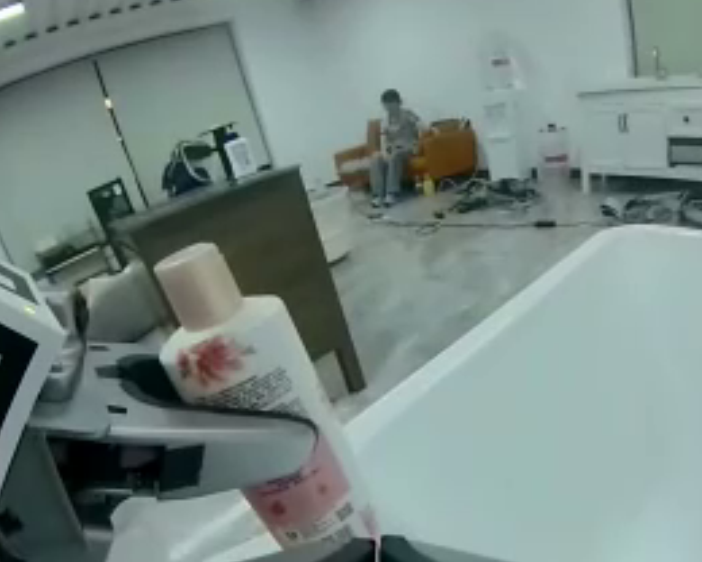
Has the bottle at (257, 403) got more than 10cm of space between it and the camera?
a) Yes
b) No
a) Yes

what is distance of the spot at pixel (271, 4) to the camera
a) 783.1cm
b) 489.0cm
b) 489.0cm

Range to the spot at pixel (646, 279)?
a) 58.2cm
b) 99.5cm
a) 58.2cm

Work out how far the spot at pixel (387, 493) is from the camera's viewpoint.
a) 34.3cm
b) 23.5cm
a) 34.3cm

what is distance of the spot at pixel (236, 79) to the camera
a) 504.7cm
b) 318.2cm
a) 504.7cm

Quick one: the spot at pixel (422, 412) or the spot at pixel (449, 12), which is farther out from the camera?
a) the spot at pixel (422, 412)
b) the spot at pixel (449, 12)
b) the spot at pixel (449, 12)

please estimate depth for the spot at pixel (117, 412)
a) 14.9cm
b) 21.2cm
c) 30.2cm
a) 14.9cm

